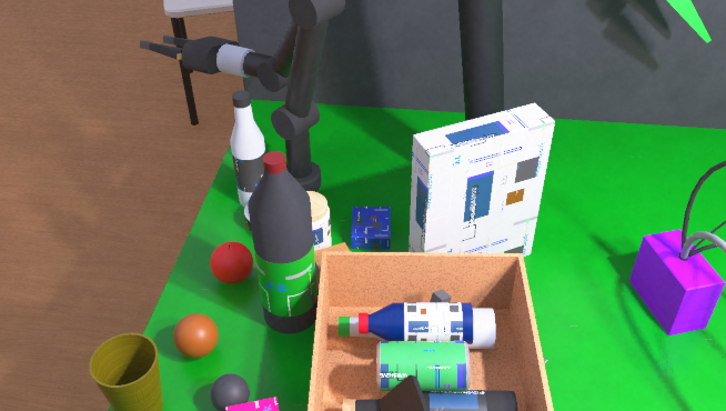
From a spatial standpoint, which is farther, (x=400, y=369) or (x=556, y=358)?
(x=556, y=358)

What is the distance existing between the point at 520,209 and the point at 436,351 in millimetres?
323

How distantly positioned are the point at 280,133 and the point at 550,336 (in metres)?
0.576

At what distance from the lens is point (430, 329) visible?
1046mm

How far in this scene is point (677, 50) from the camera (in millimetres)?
1465

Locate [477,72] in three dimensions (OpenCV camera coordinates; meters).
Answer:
(0.181, -0.209, 1.183)

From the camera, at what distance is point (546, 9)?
1446mm

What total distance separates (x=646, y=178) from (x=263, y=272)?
31.02 inches

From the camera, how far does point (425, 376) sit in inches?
38.81

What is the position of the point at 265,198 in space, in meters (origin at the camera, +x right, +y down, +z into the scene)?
(-0.132, -0.010, 1.012)

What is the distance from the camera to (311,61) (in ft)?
3.978

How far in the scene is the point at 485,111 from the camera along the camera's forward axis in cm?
123.3

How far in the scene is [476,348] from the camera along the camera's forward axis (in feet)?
3.669

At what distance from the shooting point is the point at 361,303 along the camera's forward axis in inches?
47.23

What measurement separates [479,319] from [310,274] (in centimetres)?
25.7

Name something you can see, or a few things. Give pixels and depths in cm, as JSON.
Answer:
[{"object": "bottle", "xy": [246, 147], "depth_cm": 130.2}, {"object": "box", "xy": [480, 183], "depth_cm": 113.2}, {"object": "cup", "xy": [125, 368], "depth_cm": 105.6}]
